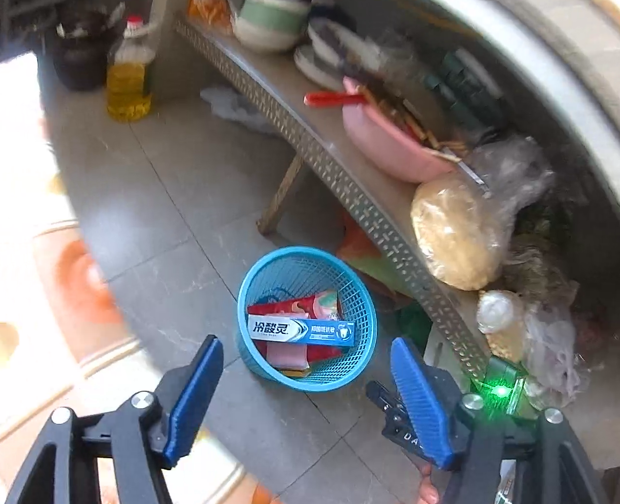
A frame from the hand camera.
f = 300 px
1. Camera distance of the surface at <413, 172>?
455 mm.
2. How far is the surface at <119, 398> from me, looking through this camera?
123 mm.
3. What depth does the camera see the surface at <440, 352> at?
610 mm.
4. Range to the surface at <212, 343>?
105 mm.
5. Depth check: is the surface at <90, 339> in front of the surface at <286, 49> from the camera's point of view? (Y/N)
Y.
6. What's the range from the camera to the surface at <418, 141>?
421 mm.
